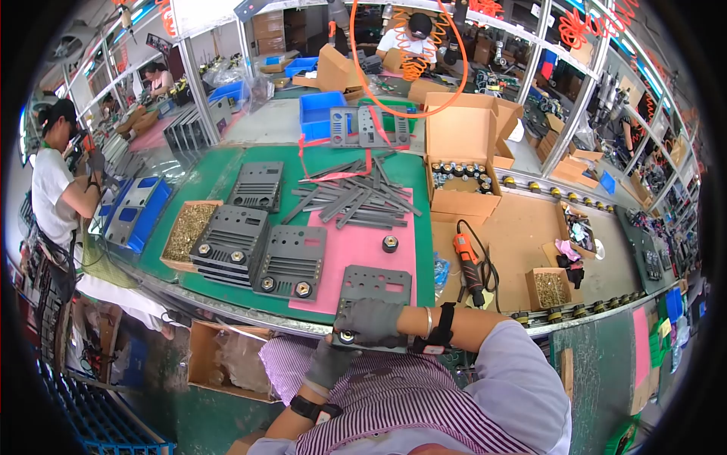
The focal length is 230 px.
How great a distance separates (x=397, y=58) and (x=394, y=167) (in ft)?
3.599

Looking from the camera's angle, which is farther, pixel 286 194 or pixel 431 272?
pixel 286 194

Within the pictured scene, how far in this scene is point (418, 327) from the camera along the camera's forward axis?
1.126 feet

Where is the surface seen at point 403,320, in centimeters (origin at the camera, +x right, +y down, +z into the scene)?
(6.9, 15.6, 35.4)

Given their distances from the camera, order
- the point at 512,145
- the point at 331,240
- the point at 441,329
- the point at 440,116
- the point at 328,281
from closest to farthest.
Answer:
1. the point at 441,329
2. the point at 328,281
3. the point at 331,240
4. the point at 440,116
5. the point at 512,145

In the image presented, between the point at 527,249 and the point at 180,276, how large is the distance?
3.680 ft

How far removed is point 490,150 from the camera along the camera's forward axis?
64.6 cm

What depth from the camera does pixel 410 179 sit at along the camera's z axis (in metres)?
0.726

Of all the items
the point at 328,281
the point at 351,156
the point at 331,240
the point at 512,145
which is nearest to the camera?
the point at 328,281

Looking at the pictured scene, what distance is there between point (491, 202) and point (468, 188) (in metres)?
0.085

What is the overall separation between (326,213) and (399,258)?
0.732 ft

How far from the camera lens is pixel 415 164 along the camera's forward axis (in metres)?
0.785

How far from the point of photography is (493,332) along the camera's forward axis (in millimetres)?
289

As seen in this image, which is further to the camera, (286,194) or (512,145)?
(512,145)

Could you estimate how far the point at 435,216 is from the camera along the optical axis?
0.692 m

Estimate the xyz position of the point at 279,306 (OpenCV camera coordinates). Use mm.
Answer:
(-184, 185, 477)

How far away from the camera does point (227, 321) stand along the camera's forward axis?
26.92 inches

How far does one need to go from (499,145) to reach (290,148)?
2.928ft

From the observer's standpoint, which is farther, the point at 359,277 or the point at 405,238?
the point at 405,238

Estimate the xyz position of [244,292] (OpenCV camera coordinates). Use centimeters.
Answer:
(-27.1, 15.7, 47.4)

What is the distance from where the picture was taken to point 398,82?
1207 millimetres

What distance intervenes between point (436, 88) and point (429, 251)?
2.908ft

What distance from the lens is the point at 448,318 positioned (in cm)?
36.1
